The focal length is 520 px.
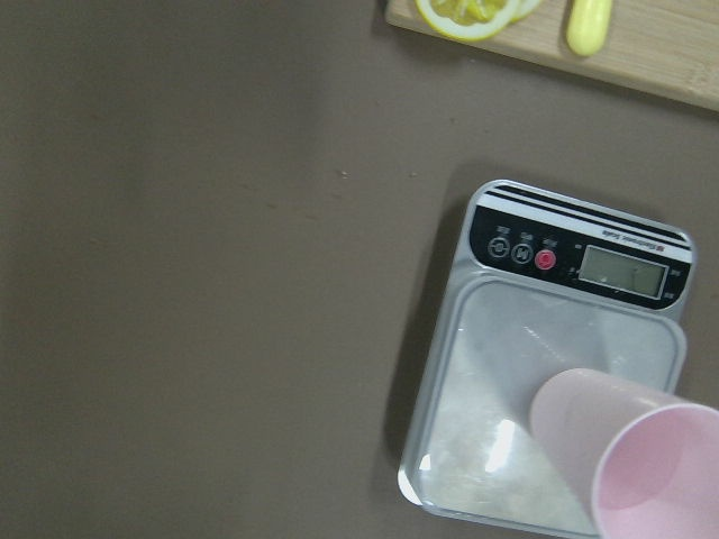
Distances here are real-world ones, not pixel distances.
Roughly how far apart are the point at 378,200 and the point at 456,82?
0.273 ft

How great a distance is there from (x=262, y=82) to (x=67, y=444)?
247mm

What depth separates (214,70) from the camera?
296mm

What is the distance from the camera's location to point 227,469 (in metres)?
0.331

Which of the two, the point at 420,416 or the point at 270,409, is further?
the point at 270,409

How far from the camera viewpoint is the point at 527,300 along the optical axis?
0.954 feet

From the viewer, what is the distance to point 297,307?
0.320 m

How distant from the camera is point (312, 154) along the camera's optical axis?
308mm

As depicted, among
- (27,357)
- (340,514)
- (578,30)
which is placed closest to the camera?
(578,30)

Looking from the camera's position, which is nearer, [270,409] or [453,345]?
[453,345]

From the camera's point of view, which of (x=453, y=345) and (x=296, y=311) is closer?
(x=453, y=345)

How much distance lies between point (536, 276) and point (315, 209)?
137 millimetres

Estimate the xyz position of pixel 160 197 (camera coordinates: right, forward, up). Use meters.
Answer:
(-0.116, 0.303, 0.044)

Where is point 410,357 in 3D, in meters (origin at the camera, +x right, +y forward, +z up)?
(0.032, 0.331, -0.054)

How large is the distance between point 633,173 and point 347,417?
23.7 cm

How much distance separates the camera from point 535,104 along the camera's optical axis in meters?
0.316

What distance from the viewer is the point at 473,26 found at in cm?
28.3

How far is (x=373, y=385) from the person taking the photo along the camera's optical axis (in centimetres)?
33.1

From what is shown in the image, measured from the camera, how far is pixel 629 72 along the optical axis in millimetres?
302

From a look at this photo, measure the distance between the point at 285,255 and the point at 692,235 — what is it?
262 mm

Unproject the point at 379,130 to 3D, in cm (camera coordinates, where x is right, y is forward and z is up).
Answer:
(1.1, 30.9, 8.4)

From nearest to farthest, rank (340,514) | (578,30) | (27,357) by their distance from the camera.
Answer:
1. (578,30)
2. (27,357)
3. (340,514)
